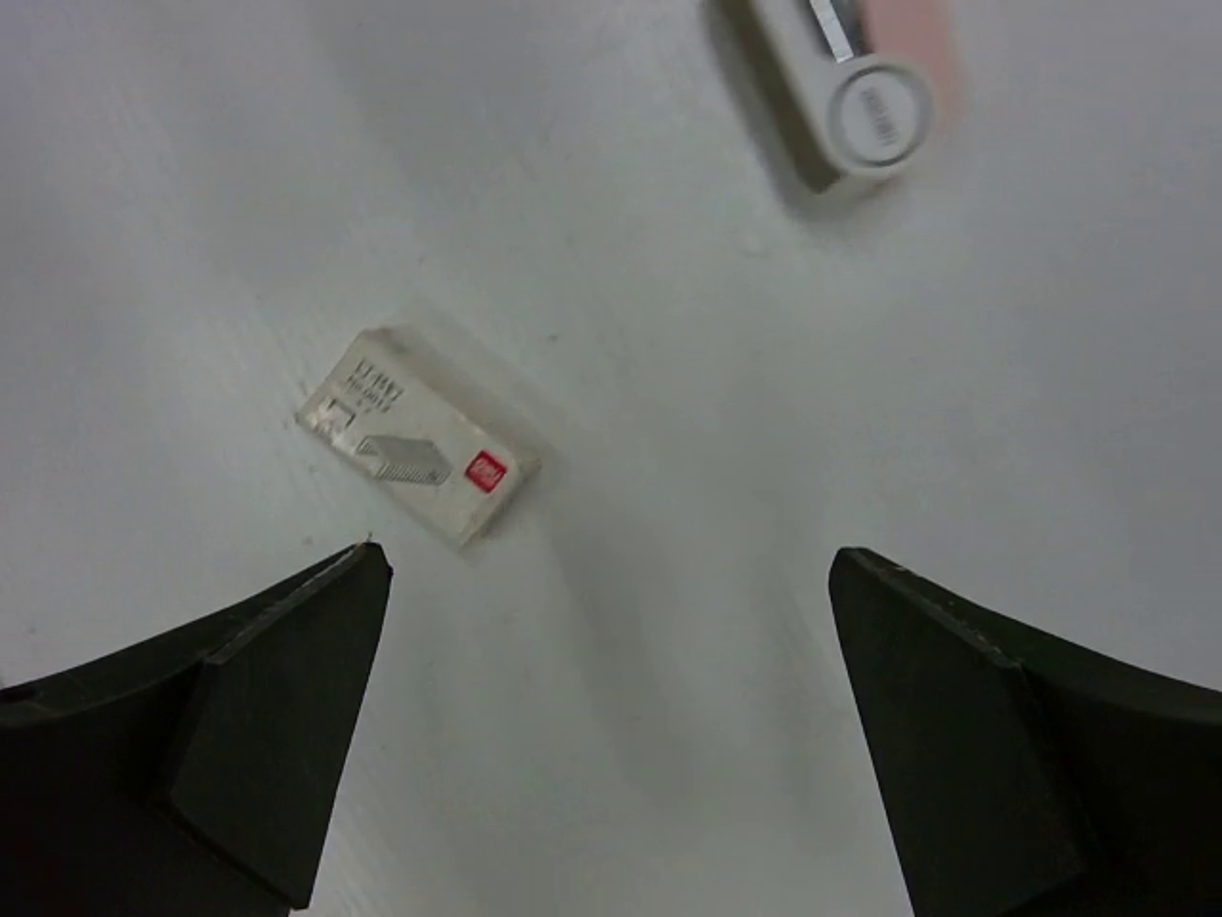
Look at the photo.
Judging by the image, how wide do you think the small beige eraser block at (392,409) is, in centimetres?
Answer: I'd say 3.5cm.
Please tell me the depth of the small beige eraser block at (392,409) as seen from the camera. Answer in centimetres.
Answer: Maybe 18.7cm.
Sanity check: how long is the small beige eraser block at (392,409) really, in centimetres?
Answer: Estimated 5.4cm.
